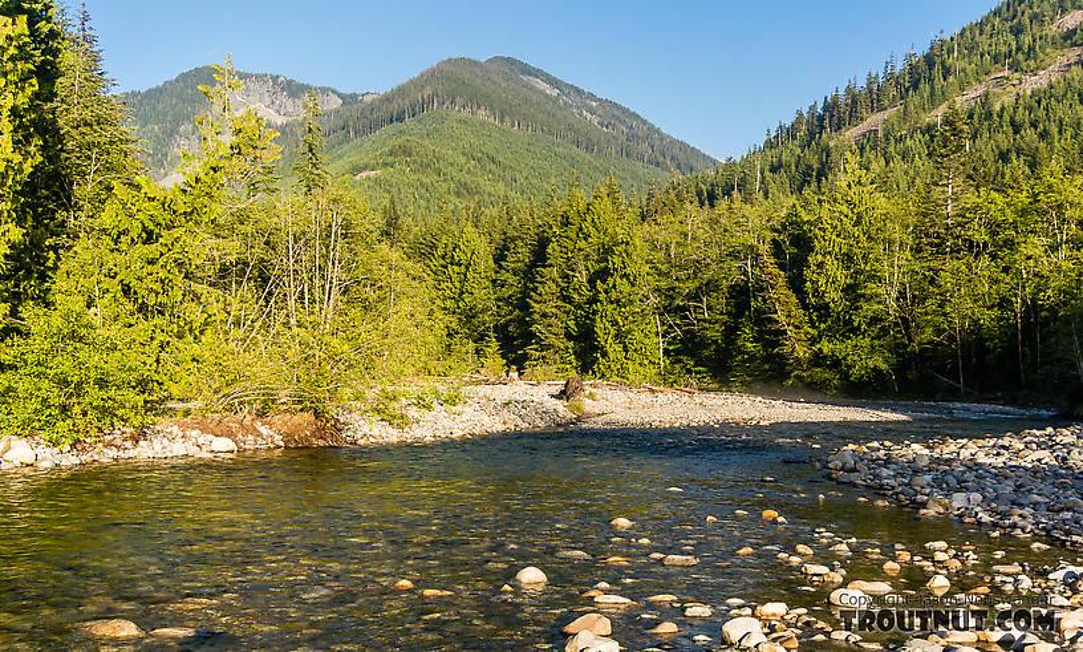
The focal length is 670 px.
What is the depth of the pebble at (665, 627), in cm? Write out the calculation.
Opposite edges: (649, 630), (679, 628)
Real size ~ 34.6 cm
Apparent size = sqrt((679 - 649)**2 + (630 - 628)**2) = 30 px
Depth = focal length * real size / apparent size = 670 * 34.6 / 30 = 772.7 cm
